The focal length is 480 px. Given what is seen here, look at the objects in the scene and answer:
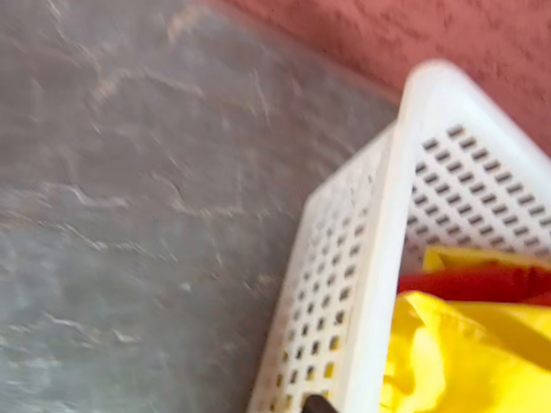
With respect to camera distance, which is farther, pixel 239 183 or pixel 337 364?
pixel 239 183

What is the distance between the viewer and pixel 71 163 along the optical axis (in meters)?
0.227

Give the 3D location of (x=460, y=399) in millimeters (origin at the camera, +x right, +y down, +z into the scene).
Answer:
(77, 79, 256)

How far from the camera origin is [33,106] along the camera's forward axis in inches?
8.62

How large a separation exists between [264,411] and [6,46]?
212 mm

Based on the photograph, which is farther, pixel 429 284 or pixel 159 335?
pixel 429 284

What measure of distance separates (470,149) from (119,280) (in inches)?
8.02

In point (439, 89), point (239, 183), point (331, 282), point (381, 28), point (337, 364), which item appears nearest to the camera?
point (337, 364)

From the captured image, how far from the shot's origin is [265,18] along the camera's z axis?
0.355 meters

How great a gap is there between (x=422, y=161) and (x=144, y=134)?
163mm

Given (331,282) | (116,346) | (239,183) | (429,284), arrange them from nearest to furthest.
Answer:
1. (116,346)
2. (331,282)
3. (239,183)
4. (429,284)

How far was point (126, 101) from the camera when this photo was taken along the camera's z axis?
0.258m

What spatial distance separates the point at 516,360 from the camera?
0.260 m

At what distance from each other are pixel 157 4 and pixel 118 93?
0.234 ft

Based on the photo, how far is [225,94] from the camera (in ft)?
1.021

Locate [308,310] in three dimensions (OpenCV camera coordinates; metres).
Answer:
(0.012, 0.046, 0.254)

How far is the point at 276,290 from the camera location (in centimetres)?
30.3

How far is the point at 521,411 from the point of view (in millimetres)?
253

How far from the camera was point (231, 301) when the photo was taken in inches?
10.97

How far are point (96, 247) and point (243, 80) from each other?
0.504 feet

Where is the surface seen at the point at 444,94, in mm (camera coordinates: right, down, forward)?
(81, -55, 272)

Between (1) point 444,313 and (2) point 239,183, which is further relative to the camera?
(2) point 239,183

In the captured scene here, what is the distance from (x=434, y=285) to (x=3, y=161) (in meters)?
0.261
